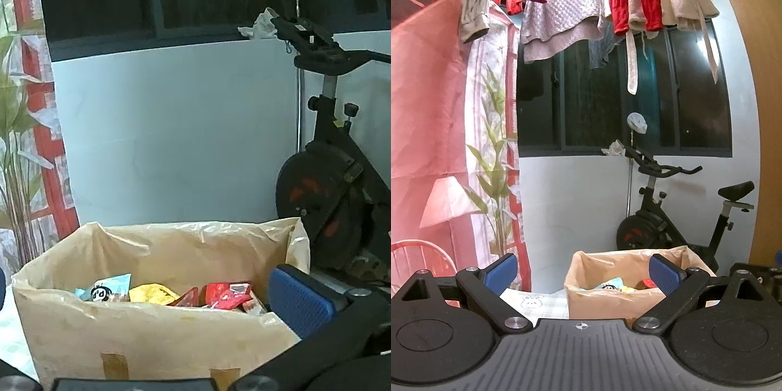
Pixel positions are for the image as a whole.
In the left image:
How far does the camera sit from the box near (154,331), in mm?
349 mm
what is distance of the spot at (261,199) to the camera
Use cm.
183.2 cm
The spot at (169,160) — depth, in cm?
155.7 cm
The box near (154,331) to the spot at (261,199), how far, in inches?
59.9 in
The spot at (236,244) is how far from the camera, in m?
0.522 m
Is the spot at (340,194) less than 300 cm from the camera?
yes
